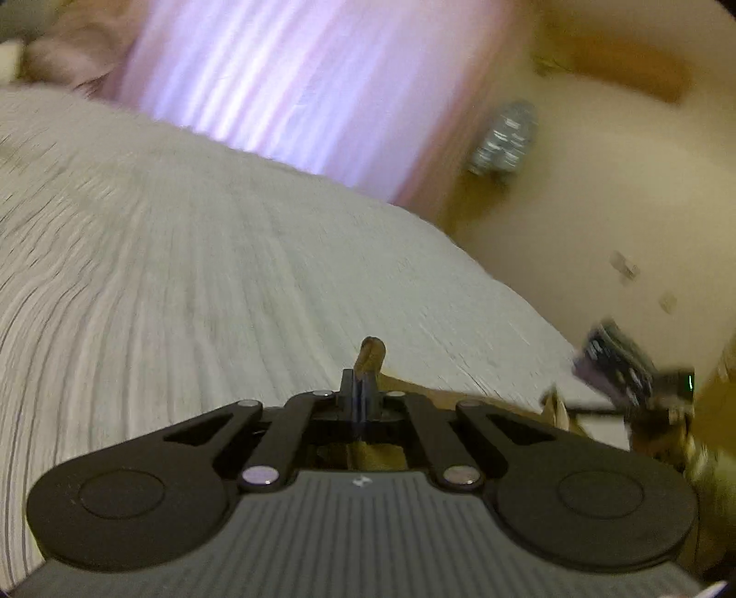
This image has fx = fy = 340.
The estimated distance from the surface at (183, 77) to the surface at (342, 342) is 1.633 m.
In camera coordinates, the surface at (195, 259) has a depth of 0.379 m.
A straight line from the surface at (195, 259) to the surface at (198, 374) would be 0.198 m long.
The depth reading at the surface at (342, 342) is 0.397 m.
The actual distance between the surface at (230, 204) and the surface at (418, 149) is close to 1.737 m.
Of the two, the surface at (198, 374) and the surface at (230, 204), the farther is the surface at (230, 204).
